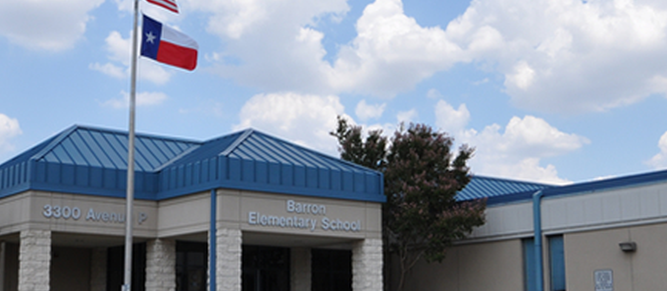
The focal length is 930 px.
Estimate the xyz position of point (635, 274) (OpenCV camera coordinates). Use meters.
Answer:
(7.66, 3.28, 23.21)

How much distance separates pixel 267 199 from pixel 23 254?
6.36m

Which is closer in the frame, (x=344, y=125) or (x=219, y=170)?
(x=219, y=170)

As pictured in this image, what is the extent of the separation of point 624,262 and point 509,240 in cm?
392

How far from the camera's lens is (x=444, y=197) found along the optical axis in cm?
2677

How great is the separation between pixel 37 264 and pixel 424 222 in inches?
416

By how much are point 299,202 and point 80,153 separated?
642cm

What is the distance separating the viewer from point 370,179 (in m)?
26.0

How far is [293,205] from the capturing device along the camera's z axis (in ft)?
80.1

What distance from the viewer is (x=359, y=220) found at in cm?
2562

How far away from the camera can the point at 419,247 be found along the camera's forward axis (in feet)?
90.1

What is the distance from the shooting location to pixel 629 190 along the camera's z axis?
2362cm

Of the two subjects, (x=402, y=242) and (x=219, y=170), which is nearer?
(x=219, y=170)

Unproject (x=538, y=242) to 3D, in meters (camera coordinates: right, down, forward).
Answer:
(5.70, 2.70, 25.56)

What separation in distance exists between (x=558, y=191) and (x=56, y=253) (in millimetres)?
15028

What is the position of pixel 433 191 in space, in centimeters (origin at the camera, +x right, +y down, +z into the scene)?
(289, 133, 2663)

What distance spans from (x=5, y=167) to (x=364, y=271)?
404 inches

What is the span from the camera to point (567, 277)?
24.8 metres

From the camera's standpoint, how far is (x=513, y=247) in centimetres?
2643

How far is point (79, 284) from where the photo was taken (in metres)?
28.6

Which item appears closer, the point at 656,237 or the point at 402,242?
the point at 656,237
